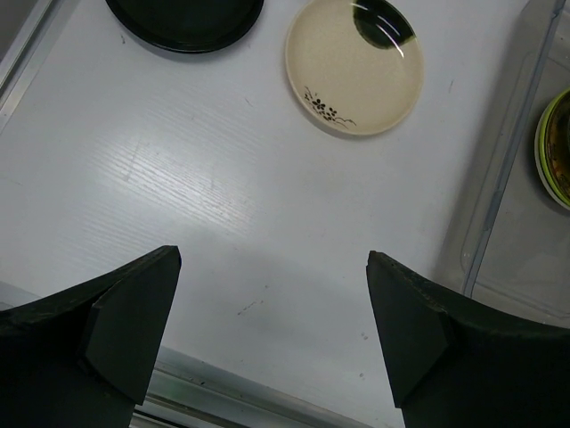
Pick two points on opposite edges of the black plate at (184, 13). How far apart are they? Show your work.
Actual size: about 11.4 cm
Edges: (125, 26), (251, 26)
Size in the image = 251 - 125 = 126 px
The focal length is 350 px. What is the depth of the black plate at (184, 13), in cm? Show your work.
Distance = focal length * actual size / size in the image = 350 * 11.4 / 126 = 31.7 cm
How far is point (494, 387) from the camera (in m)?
0.06
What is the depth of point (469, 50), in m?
0.40
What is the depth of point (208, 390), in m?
0.33
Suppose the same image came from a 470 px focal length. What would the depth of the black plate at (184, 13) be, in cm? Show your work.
Distance = focal length * actual size / size in the image = 470 * 11.4 / 126 = 42.5 cm
